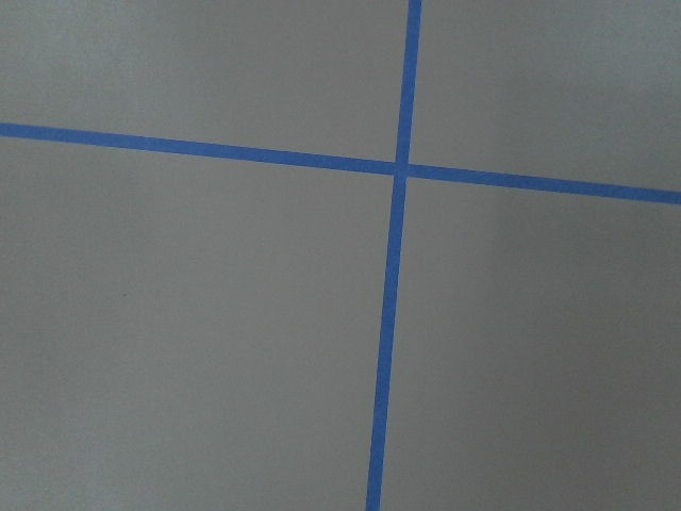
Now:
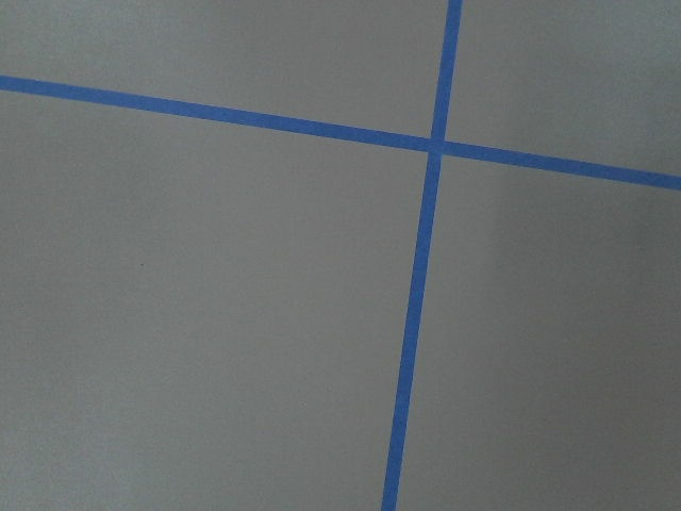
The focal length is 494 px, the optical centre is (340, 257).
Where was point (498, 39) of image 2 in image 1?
[454, 67]
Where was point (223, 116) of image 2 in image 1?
[198, 150]
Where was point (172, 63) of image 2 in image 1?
[147, 102]
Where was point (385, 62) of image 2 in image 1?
[349, 92]
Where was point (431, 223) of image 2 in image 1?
[400, 242]
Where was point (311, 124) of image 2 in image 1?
[281, 153]
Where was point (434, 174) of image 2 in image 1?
[400, 195]
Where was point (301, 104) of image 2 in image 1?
[271, 136]
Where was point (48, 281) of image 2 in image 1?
[35, 314]
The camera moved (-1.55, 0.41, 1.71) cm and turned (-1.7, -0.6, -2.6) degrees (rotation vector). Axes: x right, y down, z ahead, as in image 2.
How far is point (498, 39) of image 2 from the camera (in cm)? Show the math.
Same point in image 1: (454, 67)
Lens distortion: small
Without the rotation = (454, 67) rotated by (1.7, 0.6, 2.6) degrees = (470, 55)
Shift in x = 470 - 498 = -28 px
Pixels from centre = 470 - 340 = 130 px
Depth = (focal length * move right - pixels from centre * move ahead) / shift = (494 * (-1.55) - 130 * 1.71) / (-28) = (-765.7 - 222.3) / (-28) = -988 / (-28) = 35.3 cm
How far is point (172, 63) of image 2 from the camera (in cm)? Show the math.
Same point in image 1: (147, 102)
Lens distortion: small
Without the rotation = (147, 102) rotated by (1.7, 0.6, 2.6) degrees = (159, 78)
Shift in y = 78 - 63 = 15 px
Pixels from centre = 78 - 257 = -179 px
Depth = (focal length * move down - pixels from centre * move ahead) / shift = (494 * 0.41 - (-179) * 1.71) / 15 = (202.54 - (-306.09)) / 15 = 508.63 / 15 = 33.9 cm
